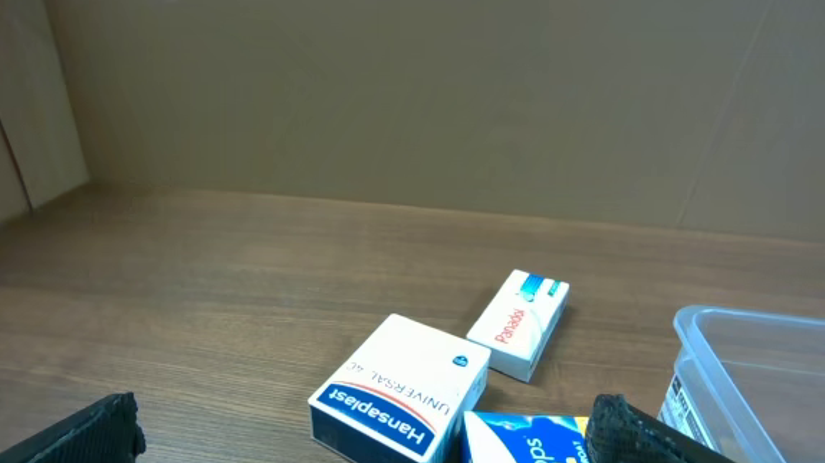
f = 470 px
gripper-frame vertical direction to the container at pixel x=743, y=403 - Down
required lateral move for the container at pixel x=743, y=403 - Right
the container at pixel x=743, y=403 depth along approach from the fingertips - 0.074 metres
